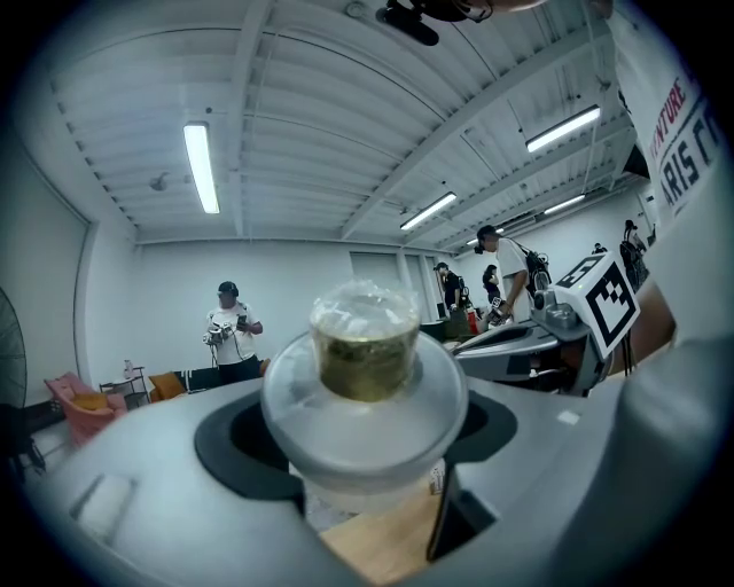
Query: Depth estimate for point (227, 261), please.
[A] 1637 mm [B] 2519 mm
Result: [B] 2519 mm
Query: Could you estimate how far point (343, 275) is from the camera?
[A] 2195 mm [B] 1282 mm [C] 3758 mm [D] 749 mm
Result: [C] 3758 mm
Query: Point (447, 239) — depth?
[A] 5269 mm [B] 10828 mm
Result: [A] 5269 mm
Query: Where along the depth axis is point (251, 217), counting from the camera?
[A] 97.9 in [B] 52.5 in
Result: [A] 97.9 in
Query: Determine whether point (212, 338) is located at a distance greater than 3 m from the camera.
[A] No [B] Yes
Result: [A] No
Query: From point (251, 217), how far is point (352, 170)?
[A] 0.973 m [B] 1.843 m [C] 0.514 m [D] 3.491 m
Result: [B] 1.843 m
